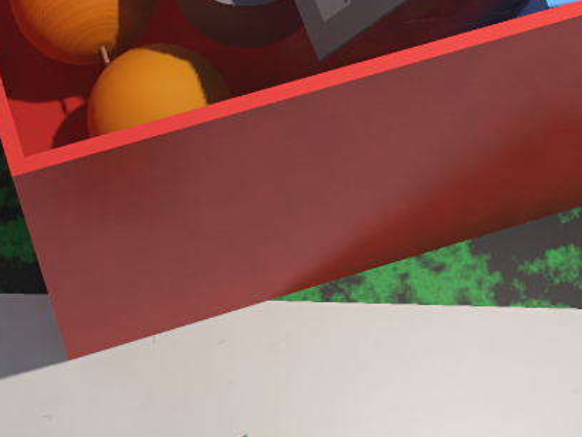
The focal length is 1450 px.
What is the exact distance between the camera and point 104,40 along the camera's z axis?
0.754m

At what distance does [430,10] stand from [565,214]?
221 mm

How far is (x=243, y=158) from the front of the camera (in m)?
0.611

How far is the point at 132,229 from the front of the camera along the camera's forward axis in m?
0.637

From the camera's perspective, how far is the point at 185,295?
729mm

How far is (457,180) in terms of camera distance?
0.713 m

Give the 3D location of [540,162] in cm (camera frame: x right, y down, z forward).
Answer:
(12.4, -2.8, 72.8)

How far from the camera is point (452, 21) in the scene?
0.654m

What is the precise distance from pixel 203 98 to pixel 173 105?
0.017 metres

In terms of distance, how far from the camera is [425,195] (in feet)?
2.348

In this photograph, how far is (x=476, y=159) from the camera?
0.697 meters

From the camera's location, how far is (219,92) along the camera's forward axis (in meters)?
0.744

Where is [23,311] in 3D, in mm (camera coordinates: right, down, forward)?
(-142, 49, 768)

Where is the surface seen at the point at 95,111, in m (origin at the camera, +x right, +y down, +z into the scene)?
(-0.100, -0.055, 0.740)
